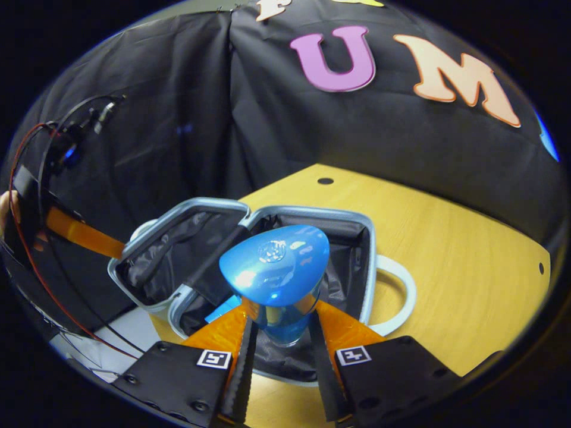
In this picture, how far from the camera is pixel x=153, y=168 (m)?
0.678
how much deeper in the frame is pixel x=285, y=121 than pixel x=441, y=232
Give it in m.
0.398
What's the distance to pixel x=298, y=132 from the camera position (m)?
0.721
